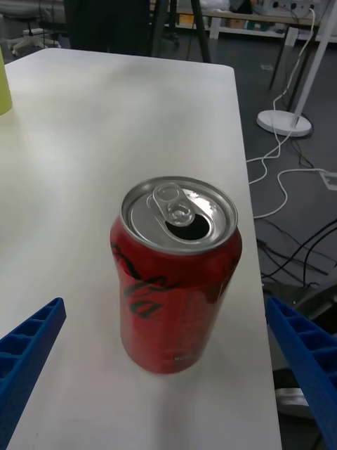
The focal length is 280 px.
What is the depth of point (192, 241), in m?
0.119
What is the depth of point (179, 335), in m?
0.146
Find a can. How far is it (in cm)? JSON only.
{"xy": [175, 256], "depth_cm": 11.4}
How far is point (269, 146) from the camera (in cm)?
214.0
